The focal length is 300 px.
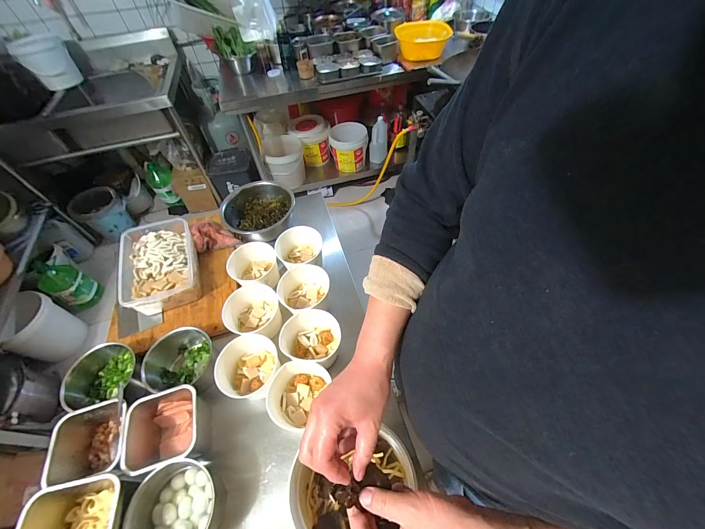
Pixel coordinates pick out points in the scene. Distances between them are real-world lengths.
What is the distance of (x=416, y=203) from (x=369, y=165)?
1863 millimetres

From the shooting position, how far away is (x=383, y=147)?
2.070m

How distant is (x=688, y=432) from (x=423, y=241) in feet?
0.908

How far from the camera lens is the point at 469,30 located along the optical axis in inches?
63.68

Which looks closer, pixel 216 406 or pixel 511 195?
pixel 511 195

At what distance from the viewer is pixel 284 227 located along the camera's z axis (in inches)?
32.73

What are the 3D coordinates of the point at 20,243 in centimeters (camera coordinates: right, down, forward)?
(-171.7, -10.7, 153.9)

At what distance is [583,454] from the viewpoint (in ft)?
0.615

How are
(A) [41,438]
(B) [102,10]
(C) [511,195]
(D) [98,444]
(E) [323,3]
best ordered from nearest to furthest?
(C) [511,195]
(D) [98,444]
(A) [41,438]
(B) [102,10]
(E) [323,3]

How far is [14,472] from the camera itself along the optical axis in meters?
1.092

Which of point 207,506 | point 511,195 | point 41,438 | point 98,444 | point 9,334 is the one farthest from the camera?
point 9,334

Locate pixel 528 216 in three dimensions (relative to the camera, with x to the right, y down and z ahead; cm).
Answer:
(11.8, -3.2, 19.9)

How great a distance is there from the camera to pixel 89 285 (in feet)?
5.548

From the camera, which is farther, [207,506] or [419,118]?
[419,118]

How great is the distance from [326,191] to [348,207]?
0.230m

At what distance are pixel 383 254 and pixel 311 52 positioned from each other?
5.383 feet

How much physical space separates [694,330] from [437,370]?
190 mm

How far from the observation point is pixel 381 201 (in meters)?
2.196

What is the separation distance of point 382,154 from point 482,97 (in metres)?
1.976

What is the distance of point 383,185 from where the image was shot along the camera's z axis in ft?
7.575

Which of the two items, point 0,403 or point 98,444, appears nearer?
point 98,444

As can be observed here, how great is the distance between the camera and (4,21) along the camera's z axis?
1429mm

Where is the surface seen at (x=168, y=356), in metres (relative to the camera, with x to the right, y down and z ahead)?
(-0.388, 0.193, 0.626)
